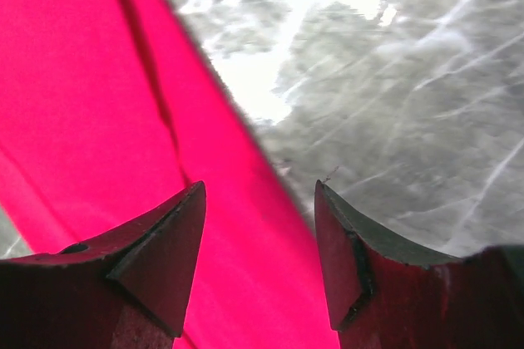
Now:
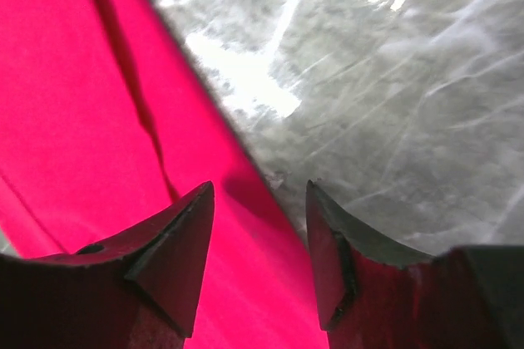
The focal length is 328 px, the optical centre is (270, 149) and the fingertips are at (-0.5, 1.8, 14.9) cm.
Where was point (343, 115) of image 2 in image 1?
[344, 107]
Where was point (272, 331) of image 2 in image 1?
[280, 312]
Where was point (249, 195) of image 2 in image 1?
[258, 181]
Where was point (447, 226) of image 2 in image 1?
[435, 204]
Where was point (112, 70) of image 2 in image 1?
[135, 69]
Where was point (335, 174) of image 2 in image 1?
[337, 160]
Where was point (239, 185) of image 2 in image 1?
[250, 172]
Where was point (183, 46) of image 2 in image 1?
[200, 47]
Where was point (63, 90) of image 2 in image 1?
[86, 88]
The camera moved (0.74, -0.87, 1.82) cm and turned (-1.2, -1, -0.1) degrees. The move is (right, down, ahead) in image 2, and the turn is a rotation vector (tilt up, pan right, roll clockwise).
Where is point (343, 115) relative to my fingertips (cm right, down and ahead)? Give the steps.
Match in image 1: (344, 107)
Lens distortion: small
Without the rotation = (344, 107) rotated by (1.2, 1, 0.1) degrees = (350, 100)
Shift in y = 100 - 115 = -15 px
Pixels from centre = 100 - 149 = -49 px
Depth = (focal length · move down - pixels from centre · move ahead) / shift = (328 · (-0.87) - (-49) · 1.82) / (-15) = (-285.36 - (-89.18)) / (-15) = -196.18 / (-15) = 13.1 cm
Right of the camera = (x - centre x) · depth / focal length = (343 - 270) · 13.1 / 328 = 2.9 cm
Down from the camera = (y - centre y) · depth / focal length = (115 - 149) · 13.1 / 328 = -1.4 cm
Offset = (right, down, depth) - fingertips = (2.9, -1.4, 13.1) - (-0.5, 1.8, 14.9) = (3.4, -3.2, -1.8) cm
Would the fingertips close on that exact spot? no
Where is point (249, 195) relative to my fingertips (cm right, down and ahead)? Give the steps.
Match in image 1: (258, 181)
Lens distortion: small
Without the rotation = (258, 181) rotated by (1.2, 1, 0.1) degrees = (264, 174)
Shift in y = 174 - 195 = -21 px
Pixels from centre = 174 - 149 = 25 px
Depth = (focal length · move down - pixels from centre · move ahead) / shift = (328 · (-0.87) - 25 · 1.82) / (-21) = (-285.36 - 45.5) / (-21) = -330.86 / (-21) = 15.8 cm
Right of the camera = (x - centre x) · depth / focal length = (249 - 270) · 15.8 / 328 = -1.0 cm
Down from the camera = (y - centre y) · depth / focal length = (195 - 149) · 15.8 / 328 = 2.2 cm
Offset = (right, down, depth) - fingertips = (-1.0, 2.2, 15.8) - (-0.5, 1.8, 14.9) = (-0.5, 0.4, 0.9) cm
Would the fingertips close on that exact spot? yes
